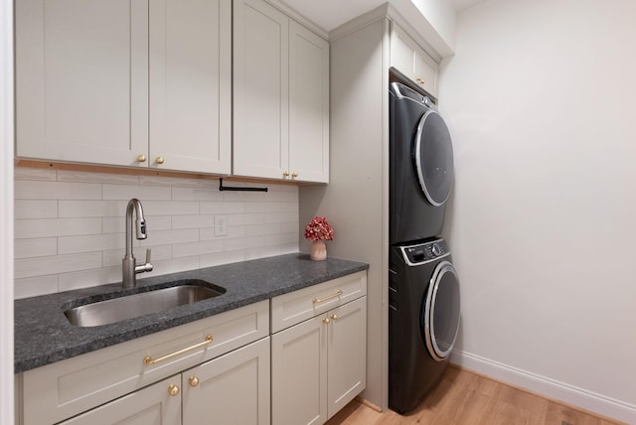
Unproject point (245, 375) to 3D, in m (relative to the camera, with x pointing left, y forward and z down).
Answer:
(0.29, 1.19, 0.66)

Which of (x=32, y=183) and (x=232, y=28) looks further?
(x=232, y=28)

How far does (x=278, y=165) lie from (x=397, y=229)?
0.79m

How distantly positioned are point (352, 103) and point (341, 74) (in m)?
0.23

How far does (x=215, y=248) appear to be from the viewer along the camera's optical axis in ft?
5.67

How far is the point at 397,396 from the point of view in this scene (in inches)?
69.1

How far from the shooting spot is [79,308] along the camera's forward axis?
45.7 inches

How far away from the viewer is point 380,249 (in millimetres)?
1760

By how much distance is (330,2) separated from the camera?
167cm

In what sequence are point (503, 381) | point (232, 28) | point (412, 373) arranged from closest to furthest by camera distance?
point (232, 28)
point (412, 373)
point (503, 381)

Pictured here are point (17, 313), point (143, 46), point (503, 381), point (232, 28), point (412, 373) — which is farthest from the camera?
point (503, 381)

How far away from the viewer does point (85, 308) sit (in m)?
1.18

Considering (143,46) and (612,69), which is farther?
(612,69)

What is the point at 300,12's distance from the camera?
175 cm

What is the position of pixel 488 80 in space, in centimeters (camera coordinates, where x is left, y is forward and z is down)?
(-123, 213, -95)

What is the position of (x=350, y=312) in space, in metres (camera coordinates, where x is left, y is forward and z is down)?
(-0.19, 1.70, 0.58)

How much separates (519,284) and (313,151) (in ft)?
5.50

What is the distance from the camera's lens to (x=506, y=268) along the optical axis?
208 centimetres

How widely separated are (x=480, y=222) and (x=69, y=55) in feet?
8.03

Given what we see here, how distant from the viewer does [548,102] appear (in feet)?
6.23

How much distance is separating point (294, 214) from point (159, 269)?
0.98 meters

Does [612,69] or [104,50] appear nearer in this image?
[104,50]

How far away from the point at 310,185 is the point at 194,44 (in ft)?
3.63
